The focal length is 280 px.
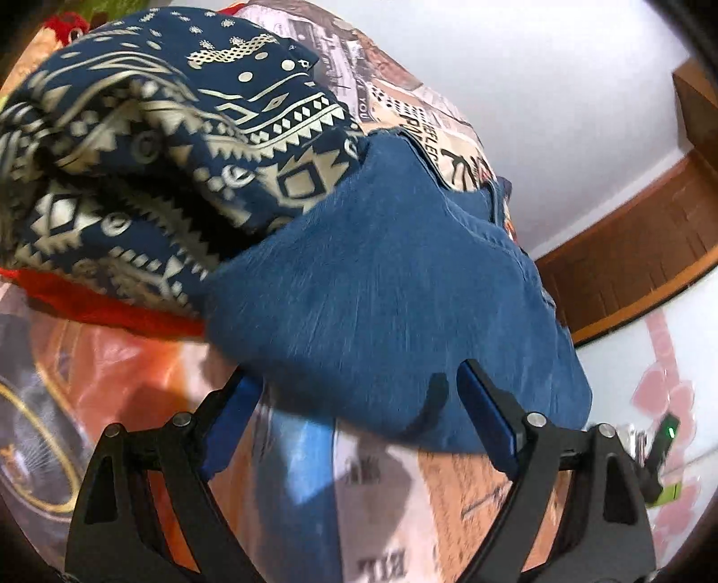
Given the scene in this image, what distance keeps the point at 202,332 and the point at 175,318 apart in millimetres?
19

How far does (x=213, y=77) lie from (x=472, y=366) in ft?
0.568

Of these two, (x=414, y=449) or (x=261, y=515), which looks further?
(x=414, y=449)

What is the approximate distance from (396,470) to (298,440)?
0.060 meters

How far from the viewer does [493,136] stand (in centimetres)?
119.6

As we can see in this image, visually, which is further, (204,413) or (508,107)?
(508,107)

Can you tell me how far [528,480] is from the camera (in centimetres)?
4.3

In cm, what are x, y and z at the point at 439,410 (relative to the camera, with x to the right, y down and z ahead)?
(4.1, 6.2, 12.8)

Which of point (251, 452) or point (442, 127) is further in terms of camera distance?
point (442, 127)

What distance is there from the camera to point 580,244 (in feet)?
5.105

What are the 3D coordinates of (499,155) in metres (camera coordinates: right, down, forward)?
(0.790, -0.761, 1.290)

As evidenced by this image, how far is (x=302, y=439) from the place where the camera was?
120mm

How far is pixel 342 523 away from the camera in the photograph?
0.098 m

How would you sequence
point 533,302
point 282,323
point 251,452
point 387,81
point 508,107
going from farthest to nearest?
1. point 508,107
2. point 387,81
3. point 533,302
4. point 251,452
5. point 282,323

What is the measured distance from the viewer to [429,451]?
0.146 meters

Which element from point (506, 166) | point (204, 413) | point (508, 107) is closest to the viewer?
point (204, 413)

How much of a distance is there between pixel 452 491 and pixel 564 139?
5.810ft

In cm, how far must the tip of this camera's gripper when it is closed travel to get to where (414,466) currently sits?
7.8

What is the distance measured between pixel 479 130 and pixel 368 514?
1566mm

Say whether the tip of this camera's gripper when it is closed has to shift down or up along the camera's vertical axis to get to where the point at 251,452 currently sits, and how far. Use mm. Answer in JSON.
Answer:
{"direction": "down", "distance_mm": 46}

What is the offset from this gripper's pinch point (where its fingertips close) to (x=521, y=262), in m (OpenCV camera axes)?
(0.160, -0.061, 0.109)

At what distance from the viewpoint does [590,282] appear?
1.421 meters

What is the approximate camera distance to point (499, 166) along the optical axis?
4.434 feet

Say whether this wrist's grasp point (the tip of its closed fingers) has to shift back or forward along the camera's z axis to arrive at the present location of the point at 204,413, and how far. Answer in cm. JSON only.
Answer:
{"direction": "back", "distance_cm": 6.2}

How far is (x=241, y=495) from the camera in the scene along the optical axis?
97 millimetres

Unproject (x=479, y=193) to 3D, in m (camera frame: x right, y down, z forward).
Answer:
(0.136, -0.110, 0.282)

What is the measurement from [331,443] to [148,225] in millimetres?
130
